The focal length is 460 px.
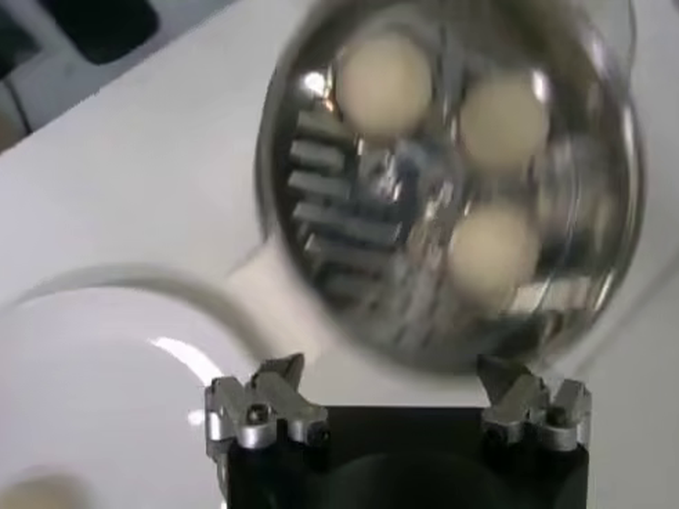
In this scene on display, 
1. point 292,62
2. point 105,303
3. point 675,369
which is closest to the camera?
point 292,62

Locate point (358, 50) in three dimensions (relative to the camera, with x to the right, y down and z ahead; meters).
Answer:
(0.015, -0.154, 0.348)

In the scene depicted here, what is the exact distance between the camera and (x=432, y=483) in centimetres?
12.2

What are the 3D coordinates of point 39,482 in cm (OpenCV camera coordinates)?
(-27.2, 20.7, 43.1)

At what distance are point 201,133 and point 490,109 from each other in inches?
11.28

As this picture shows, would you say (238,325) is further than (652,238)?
No

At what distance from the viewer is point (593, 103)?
358 mm

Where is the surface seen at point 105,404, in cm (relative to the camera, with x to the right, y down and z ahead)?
(-22.0, 14.2, 44.5)

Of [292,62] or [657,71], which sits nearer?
[292,62]

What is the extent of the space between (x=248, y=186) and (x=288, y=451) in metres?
0.379

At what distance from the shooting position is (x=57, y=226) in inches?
17.63

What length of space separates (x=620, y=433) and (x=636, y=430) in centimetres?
2.8

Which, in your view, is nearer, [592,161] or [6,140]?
[592,161]

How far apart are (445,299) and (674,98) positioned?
527 mm

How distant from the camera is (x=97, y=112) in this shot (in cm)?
46.0

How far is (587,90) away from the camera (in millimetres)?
360

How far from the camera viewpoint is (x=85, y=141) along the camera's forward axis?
45.6cm

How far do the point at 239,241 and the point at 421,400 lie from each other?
0.272 m

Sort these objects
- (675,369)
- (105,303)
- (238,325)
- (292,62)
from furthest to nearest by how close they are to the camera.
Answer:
(675,369), (238,325), (105,303), (292,62)

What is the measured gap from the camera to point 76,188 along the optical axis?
0.453 metres

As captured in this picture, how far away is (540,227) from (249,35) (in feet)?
1.181

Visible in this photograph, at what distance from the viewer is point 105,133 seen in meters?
0.461

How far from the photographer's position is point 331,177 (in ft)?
1.153
